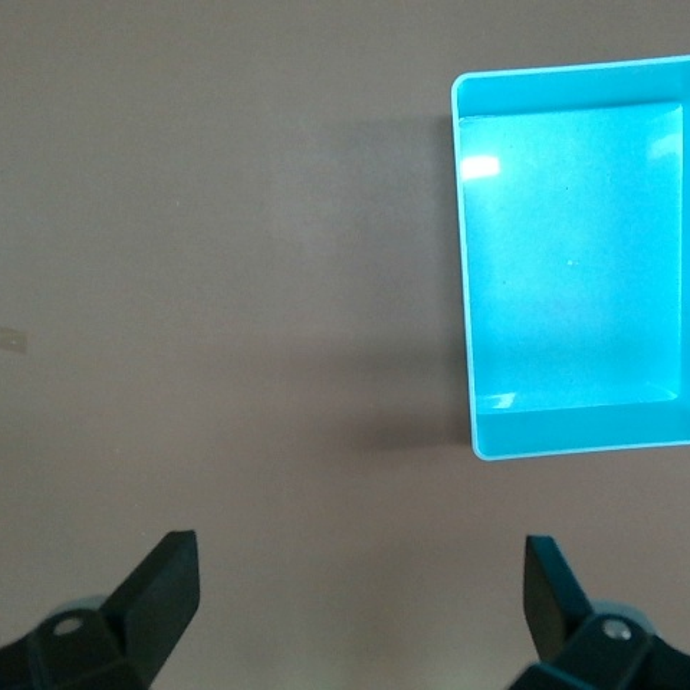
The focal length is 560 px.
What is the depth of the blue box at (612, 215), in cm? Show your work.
Real size ≈ 31.8 cm
Edge pixels: (603, 63), (626, 447)
Size in the image = √((626 − 603)² + (447 − 63)²) = 385 px
Depth = focal length × real size / size in the image = 560 × 31.8 / 385 = 46.3 cm
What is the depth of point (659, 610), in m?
0.615
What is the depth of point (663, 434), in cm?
49.6
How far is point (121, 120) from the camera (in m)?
0.532
